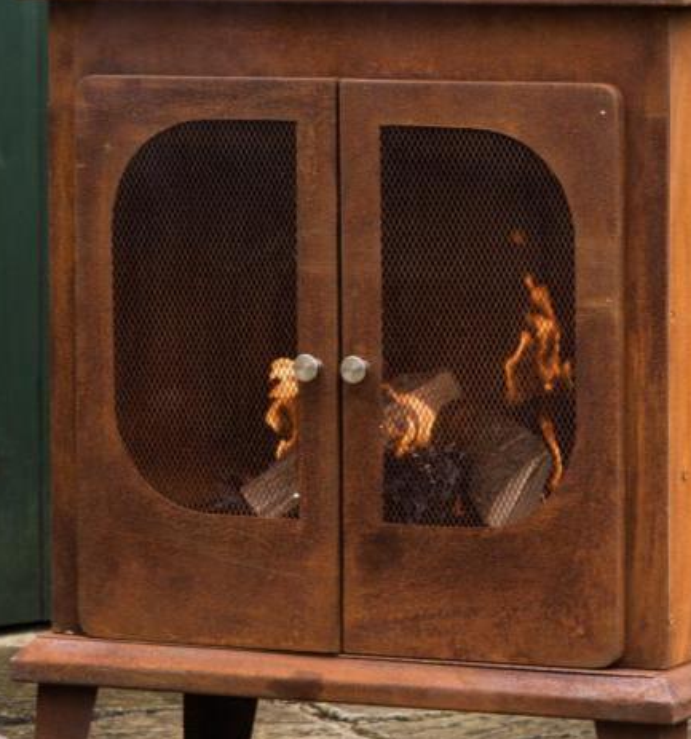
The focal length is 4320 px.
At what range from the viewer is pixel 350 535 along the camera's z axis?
17.8 feet

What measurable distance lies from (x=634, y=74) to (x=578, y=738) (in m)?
1.98

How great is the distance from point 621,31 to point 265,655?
3.04 feet

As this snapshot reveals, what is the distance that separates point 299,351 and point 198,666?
0.43 metres

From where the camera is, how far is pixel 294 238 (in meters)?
5.47

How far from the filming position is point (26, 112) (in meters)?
7.94

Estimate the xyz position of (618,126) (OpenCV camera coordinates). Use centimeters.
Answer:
(33, -29, 522)

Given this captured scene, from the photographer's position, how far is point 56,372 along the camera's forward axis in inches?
224

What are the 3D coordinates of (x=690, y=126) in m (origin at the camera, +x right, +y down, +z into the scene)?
(0.42, -0.30, 5.29)

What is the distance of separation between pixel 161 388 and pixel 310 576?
1.16ft

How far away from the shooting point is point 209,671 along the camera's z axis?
5507 mm

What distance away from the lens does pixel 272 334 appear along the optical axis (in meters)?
5.54

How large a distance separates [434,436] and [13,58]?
2665mm

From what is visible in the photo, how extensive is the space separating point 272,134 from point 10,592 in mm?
2726

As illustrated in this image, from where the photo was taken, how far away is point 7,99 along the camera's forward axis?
7.91 metres

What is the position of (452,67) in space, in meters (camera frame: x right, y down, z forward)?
(0.13, -0.37, 5.33)

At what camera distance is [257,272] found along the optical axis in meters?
5.53

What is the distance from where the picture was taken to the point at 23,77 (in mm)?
7939
